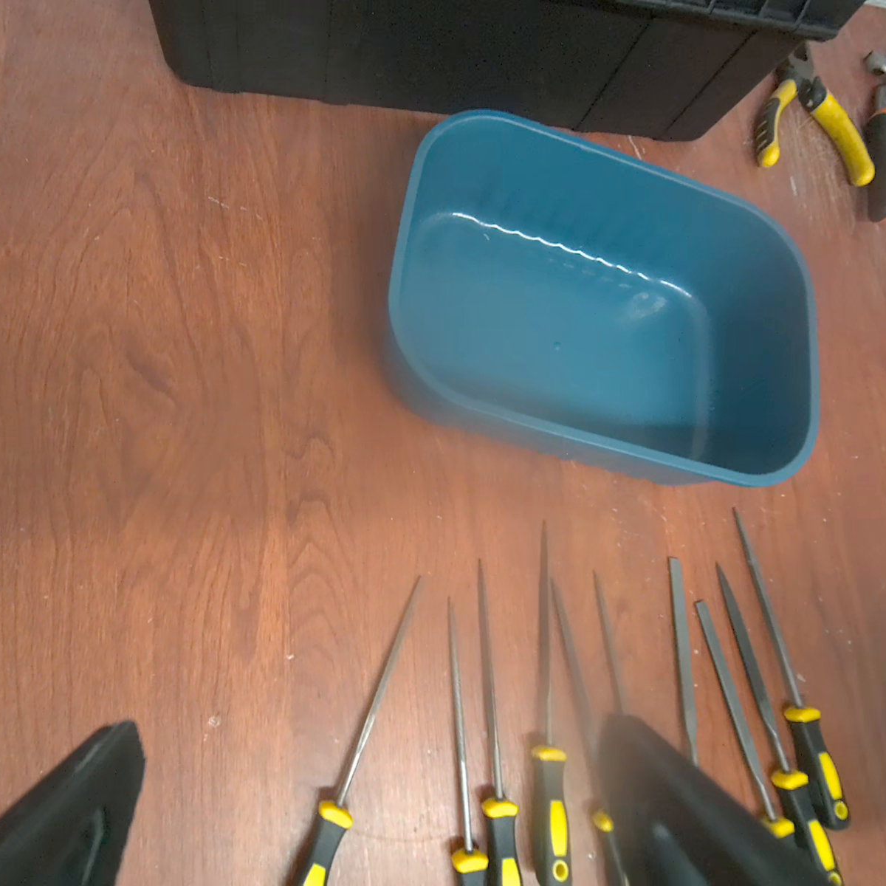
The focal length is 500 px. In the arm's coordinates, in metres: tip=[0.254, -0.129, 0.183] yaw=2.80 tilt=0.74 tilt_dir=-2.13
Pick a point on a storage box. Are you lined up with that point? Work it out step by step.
Storage box: pixel (558, 200)
Spot straight below the gripper: (313, 639)
Error right in the picture ≈ 0.143 m
Error up in the picture ≈ 0.242 m
Picture right, in the arm's axes = (cos(yaw), sin(yaw)) = (cos(2.80), sin(2.80)) = (-0.942, 0.335)
Picture up, in the arm's axes = (-sin(yaw), cos(yaw)) = (-0.335, -0.942)
Move = error right × picture right + error up × picture up = 0.143 × (-0.942, 0.335) + 0.242 × (-0.335, -0.942) = (-0.216, -0.180) m
Goal = tip + move = (0.254, -0.129) + (-0.216, -0.180) = (0.038, -0.309) m
Distance to move = √((-0.216)² + (-0.180)²) = 0.281 m
Lined up (within 0.02 m)? 0.281 ≥ 0.02, so no
